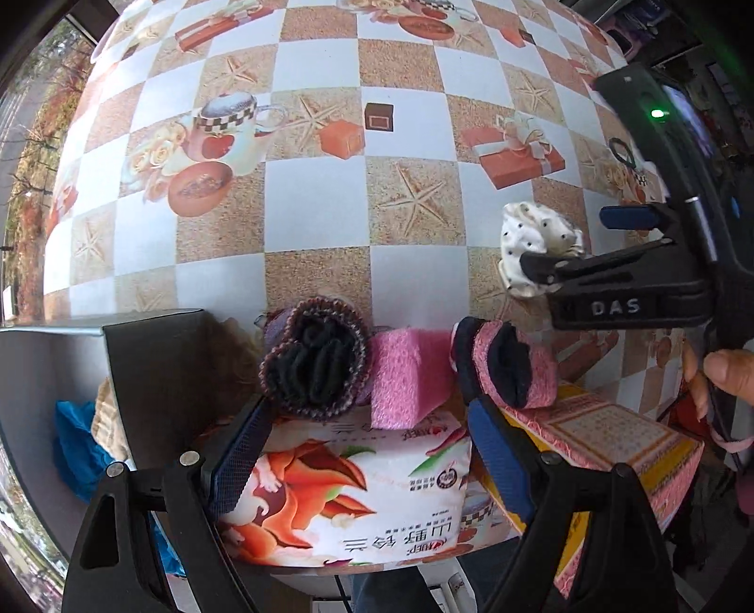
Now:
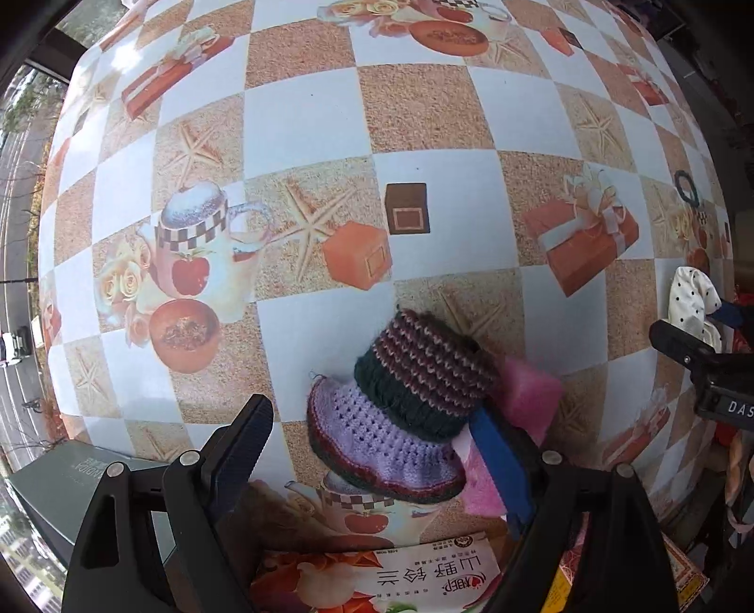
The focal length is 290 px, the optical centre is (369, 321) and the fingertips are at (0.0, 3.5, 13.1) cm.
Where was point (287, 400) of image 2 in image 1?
[273, 233]
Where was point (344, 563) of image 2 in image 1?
[299, 420]
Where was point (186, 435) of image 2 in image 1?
[174, 277]
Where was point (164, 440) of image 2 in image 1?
[149, 288]
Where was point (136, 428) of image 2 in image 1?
[124, 283]
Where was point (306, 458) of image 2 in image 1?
[279, 288]
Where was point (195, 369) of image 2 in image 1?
[202, 212]
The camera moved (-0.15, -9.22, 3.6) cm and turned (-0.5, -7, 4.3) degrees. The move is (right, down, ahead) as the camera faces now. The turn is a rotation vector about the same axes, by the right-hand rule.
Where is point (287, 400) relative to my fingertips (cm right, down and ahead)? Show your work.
Same point in image 1: (273, 233)
Lens distortion: small
Without the rotation = (273, 233) rotated by (0.5, 7, -4.3) degrees = (305, 239)
Disparity in y = 239 - 400 = -161 px
Pixels from centre = 239 - 321 = -82 px
Depth = (focal length × move down - pixels from centre × move ahead) / disparity = (290 × (-9.22) - (-82) × 3.6) / (-161) = (-2673.8 - (-295.2)) / (-161) = -2378.6 / (-161) = 14.8 cm
Right of the camera ≈ -4.5 cm
Down from the camera ≈ 4.2 cm
From the fingertips = (right, down, depth) - fingertips = (-4.5, 4.2, 14.8) - (0.0, 3.5, 13.1) = (-4.5, 0.7, 1.7) cm
Between the fingers? no
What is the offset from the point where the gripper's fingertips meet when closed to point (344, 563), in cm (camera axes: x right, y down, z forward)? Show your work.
Same point in image 1: (299, 420)
Lens distortion: too large to triangulate
Depth by eye ≈ 13.7 cm
Right of the camera ≈ -1.6 cm
Down from the camera ≈ 15.4 cm
From the fingertips = (right, down, depth) - fingertips = (-1.6, 15.4, 13.7) - (0.0, 3.5, 13.1) = (-1.6, 11.9, 0.6) cm
Between the fingers? no
